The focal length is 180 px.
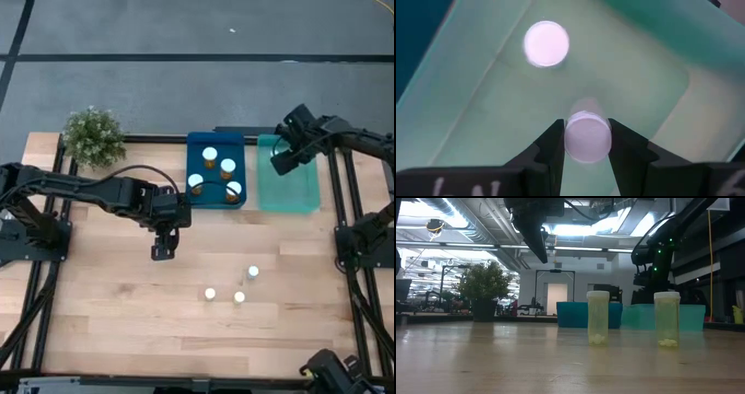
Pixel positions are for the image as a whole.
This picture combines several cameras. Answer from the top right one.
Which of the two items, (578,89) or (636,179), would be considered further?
(578,89)

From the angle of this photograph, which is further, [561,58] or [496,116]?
[496,116]

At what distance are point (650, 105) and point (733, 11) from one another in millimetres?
102

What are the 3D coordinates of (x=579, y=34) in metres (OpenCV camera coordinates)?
(0.008, -0.055, 0.151)

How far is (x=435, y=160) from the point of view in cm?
16.6

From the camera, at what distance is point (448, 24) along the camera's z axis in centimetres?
15.2

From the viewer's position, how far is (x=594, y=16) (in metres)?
0.149

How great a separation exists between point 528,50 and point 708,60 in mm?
150

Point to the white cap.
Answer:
(570, 143)

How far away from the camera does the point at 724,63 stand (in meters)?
0.147

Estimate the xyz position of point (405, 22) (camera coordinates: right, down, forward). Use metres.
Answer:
(-0.117, -0.054, 0.125)

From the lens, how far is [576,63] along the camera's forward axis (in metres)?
0.154

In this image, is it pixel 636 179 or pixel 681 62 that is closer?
pixel 636 179

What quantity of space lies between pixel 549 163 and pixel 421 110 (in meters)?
0.165

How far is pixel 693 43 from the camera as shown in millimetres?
144

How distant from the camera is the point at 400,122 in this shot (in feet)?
0.535

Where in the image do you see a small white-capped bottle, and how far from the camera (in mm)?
[586,135], 93 mm

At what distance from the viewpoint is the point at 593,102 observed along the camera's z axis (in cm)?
15.7

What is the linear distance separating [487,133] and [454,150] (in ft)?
0.120
